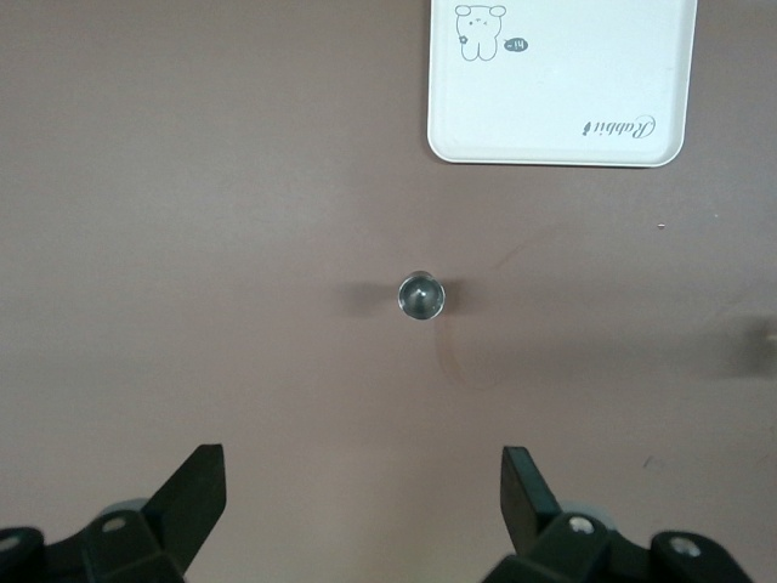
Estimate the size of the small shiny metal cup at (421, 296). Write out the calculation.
Physical size ≈ 5.1 cm
Opposite edges: (404, 280), (438, 313)
Size in the image = sqrt((438 - 404)^2 + (313 - 280)^2) = 47 px
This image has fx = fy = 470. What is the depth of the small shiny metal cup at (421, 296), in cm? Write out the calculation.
Depth = focal length * physical size / size in the image = 470 * 5.1 / 47 = 51.0 cm
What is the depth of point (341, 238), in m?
0.59
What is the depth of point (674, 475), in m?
0.62
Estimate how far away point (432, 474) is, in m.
0.63
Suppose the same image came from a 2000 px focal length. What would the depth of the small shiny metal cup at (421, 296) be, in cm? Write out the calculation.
Depth = focal length * physical size / size in the image = 2000 * 5.1 / 47 = 217.0 cm
